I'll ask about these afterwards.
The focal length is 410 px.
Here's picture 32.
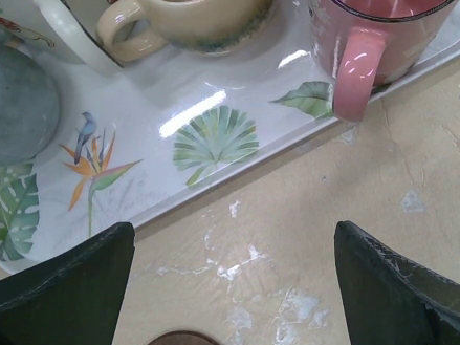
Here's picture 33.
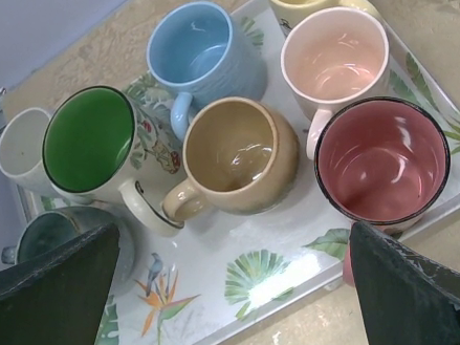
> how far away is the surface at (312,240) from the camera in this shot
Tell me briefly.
Maybe 38.3 centimetres.
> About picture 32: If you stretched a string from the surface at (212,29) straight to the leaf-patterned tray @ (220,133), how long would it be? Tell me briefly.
About 8.8 centimetres.
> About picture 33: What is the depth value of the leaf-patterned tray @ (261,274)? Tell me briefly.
39.4 centimetres from the camera.
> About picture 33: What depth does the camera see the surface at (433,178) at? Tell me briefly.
Approximately 28.3 centimetres.
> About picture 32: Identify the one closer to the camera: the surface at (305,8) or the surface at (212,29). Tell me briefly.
It's the surface at (212,29).
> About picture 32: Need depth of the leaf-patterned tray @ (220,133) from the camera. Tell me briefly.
32.7 centimetres, roughly.
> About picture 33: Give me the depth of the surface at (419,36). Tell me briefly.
Estimated at 39.5 centimetres.
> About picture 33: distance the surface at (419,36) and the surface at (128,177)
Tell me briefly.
Roughly 31.4 centimetres.
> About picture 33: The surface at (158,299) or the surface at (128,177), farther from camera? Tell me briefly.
The surface at (158,299) sits farther back.
